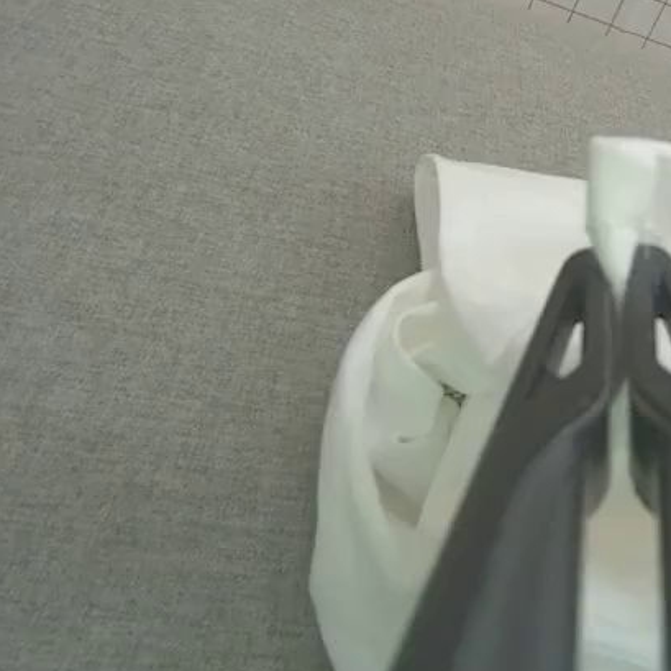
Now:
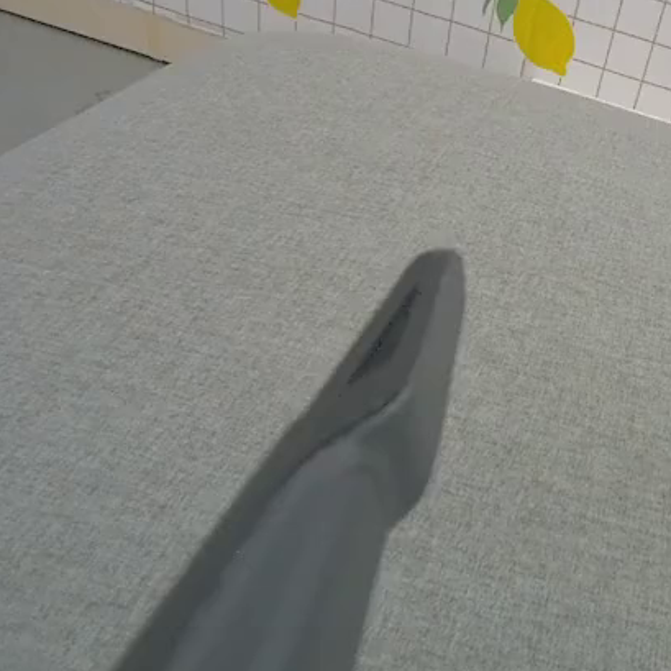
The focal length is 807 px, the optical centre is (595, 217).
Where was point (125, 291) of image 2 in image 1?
out of view
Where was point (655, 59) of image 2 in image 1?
out of view
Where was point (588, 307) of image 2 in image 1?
[228, 229]
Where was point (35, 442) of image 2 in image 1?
out of view
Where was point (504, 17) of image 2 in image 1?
out of view
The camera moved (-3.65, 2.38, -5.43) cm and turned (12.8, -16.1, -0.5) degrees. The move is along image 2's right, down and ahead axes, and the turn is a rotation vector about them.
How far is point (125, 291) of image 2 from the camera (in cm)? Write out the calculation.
Same point in image 1: out of view, so can't triangulate
Depth by eye ≈ 26.5 cm
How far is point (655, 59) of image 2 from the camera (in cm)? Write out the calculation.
Same point in image 1: out of view, so can't triangulate
Depth by eye ≈ 99.3 cm
